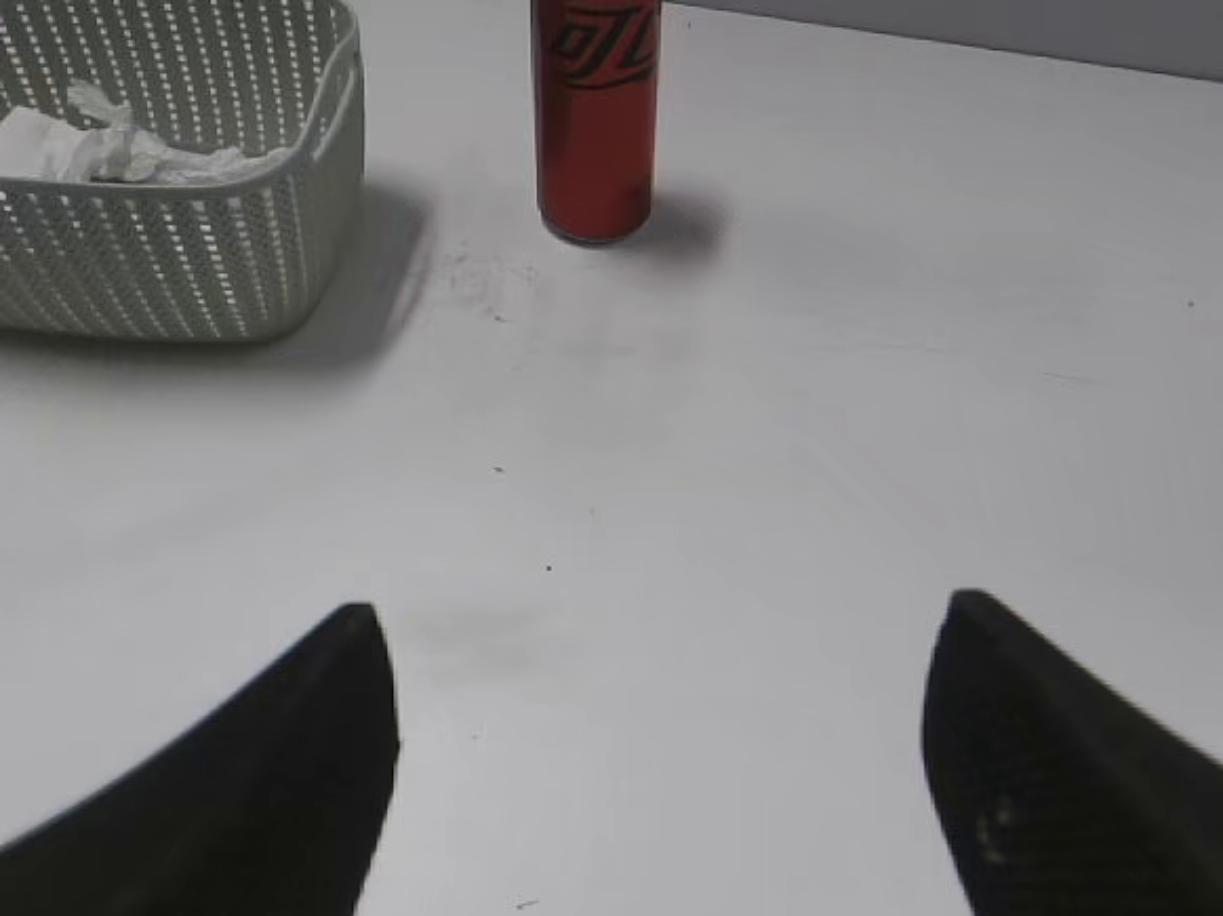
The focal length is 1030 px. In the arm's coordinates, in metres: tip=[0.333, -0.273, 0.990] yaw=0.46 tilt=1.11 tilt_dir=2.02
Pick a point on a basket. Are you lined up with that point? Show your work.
Basket: at (190, 274)
Where the gripper would land if lowered vertically: below the picture
Gap right in the picture ≈ -0.166 m
Gap up in the picture ≈ 0.241 m
Picture right, in the arm's axes = (cos(yaw), sin(yaw)) = (cos(0.46), sin(0.46)) = (0.896, 0.444)
Picture up, in the arm's axes = (-sin(yaw), cos(yaw)) = (-0.444, 0.896)
Move = gap right × picture right + gap up × picture up = -0.166 × (0.896, 0.444) + 0.241 × (-0.444, 0.896) = (-0.256, 0.142) m
New position = tip + move = (0.333, -0.273) + (-0.256, 0.142) = (0.077, -0.131) m
Length of the move = √((-0.256)² + 0.142²) = 0.293 m
Lined up (within 0.02 m)? 0.293 ≥ 0.02, so no
